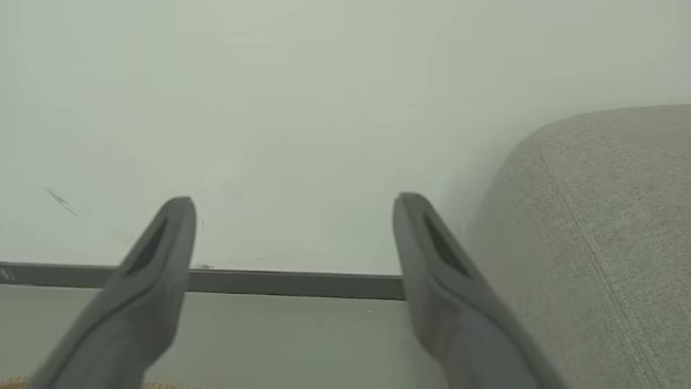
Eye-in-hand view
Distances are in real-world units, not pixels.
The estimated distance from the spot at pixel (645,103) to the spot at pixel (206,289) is 0.59 m.
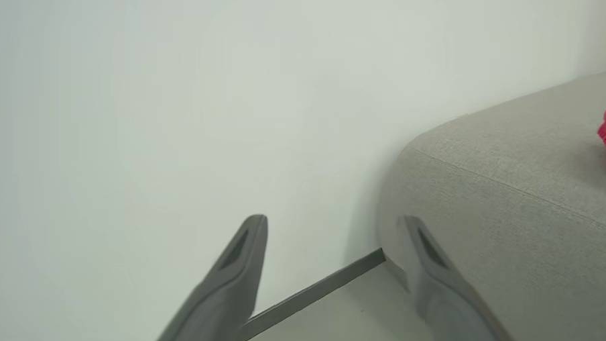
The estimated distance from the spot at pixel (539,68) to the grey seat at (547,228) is 0.66 m.
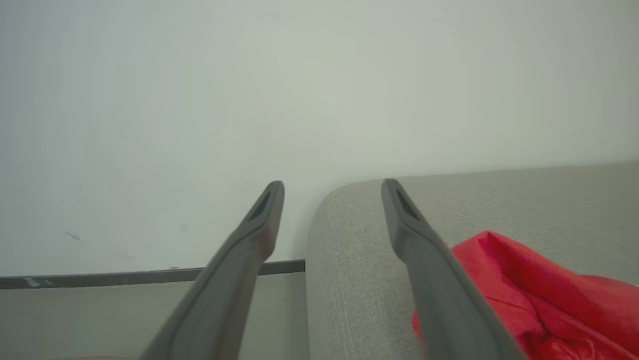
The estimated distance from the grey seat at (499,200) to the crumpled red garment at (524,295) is 0.23 m.
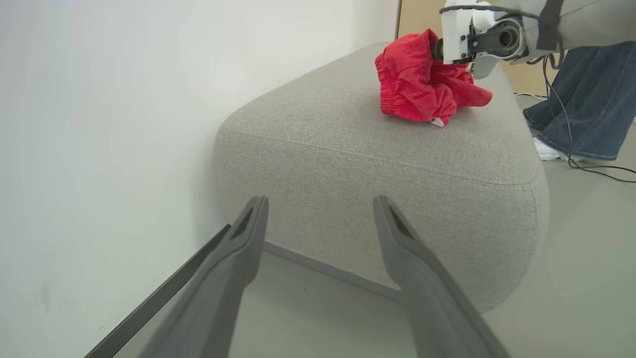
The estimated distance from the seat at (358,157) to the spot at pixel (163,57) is 0.35 m.
